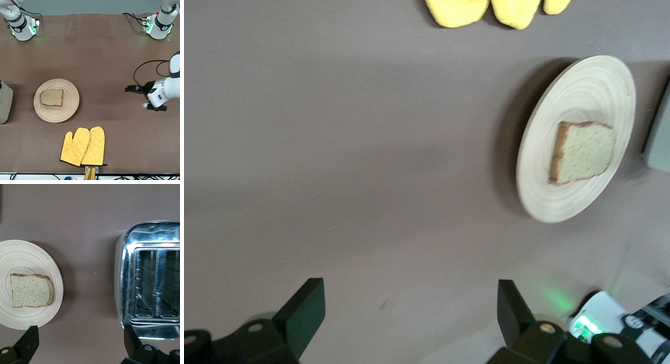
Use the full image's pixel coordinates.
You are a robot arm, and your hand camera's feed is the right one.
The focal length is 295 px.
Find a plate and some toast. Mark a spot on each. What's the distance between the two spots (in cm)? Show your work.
Plate: at (586, 91), depth ≈ 49.9 cm
Toast: at (583, 152), depth ≈ 53.8 cm
Gap across the image ≈ 10.0 cm
Depth gap = 53.8 - 49.9 = 3.9 cm
Distance = sqrt(gap across the image^2 + depth gap^2) = sqrt(10.0^2 + 3.9^2) = 10.7 cm
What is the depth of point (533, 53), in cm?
44.4
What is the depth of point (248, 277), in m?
0.35
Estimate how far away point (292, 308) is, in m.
0.12
